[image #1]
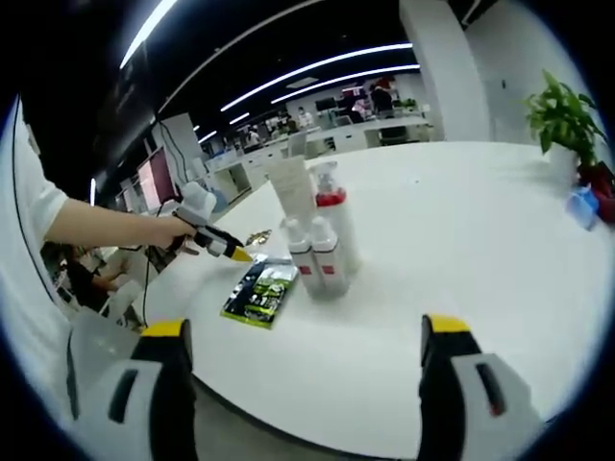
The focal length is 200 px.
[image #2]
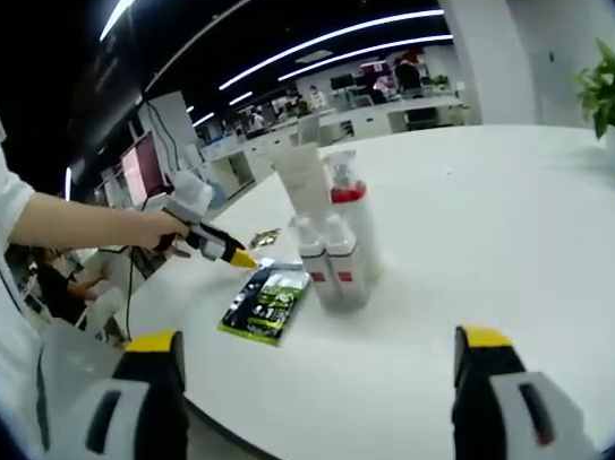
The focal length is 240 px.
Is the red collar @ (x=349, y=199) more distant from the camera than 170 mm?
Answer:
yep
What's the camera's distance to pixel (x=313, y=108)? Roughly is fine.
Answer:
roughly 4841 mm
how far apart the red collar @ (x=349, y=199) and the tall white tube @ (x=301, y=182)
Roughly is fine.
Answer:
roughly 59 mm
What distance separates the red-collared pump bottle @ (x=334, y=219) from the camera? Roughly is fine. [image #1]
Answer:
roughly 257 mm
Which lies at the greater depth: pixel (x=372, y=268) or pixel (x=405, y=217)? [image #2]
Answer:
pixel (x=405, y=217)
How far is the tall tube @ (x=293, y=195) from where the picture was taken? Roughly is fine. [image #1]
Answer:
roughly 271 mm
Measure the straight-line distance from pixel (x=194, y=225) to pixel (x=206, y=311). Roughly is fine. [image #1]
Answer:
roughly 165 mm
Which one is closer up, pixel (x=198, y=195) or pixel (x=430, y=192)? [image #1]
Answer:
pixel (x=198, y=195)
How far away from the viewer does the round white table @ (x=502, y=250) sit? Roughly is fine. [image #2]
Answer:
roughly 242 mm
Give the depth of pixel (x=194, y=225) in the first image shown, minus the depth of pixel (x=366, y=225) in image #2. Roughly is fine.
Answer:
84 mm
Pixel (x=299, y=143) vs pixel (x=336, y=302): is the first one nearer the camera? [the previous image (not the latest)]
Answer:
nope
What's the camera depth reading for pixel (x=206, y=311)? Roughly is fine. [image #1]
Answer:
roughly 322 mm
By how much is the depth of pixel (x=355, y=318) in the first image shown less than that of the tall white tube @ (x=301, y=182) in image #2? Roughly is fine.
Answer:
39 mm
